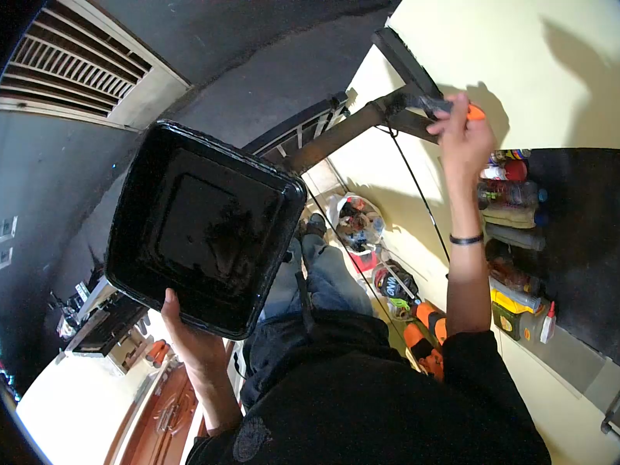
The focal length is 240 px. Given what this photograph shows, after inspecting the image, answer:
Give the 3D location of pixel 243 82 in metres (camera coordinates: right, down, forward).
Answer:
(-0.648, -1.374, 1.818)

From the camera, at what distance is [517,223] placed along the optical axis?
47.1cm

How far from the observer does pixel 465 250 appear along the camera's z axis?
282mm

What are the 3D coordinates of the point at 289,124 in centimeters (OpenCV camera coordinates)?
(-7.5, -37.1, 76.0)

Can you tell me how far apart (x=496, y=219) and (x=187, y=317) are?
0.758 meters

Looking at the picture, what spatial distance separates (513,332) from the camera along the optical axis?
0.575m

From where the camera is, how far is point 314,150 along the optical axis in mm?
380

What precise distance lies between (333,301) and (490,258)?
53.1 centimetres

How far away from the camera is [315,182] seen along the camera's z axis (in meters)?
2.194

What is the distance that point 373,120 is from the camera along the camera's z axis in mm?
391

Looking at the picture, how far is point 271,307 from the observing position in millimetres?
568

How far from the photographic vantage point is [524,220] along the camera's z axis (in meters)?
0.439

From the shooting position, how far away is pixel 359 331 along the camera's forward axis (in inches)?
17.51

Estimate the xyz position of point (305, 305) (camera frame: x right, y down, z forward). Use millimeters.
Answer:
(-12, 164, 523)
